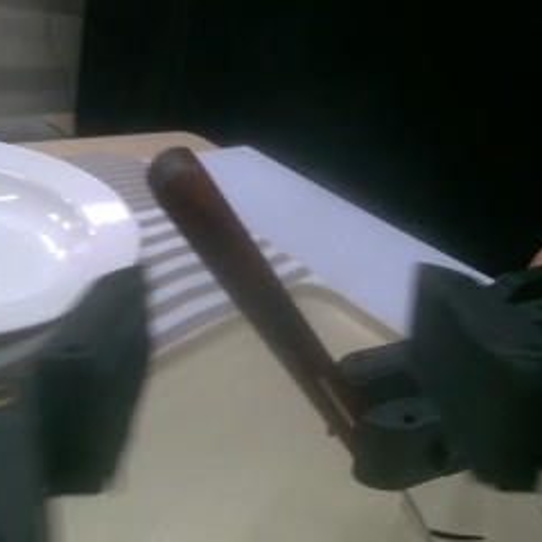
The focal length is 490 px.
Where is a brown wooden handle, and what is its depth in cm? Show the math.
Position in the image: (184, 188)
Opposite edges: (240, 310), (281, 282)
Span in pixels = sqrt((281 - 240)**2 + (310 - 282)**2) = 50 px
Actual span ~ 1.0 cm
Depth = focal length * actual span / span in pixels = 490 * 1.0 / 50 = 9.8 cm
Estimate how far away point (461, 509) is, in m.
0.25
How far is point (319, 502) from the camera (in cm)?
22.8
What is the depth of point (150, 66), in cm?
123.6
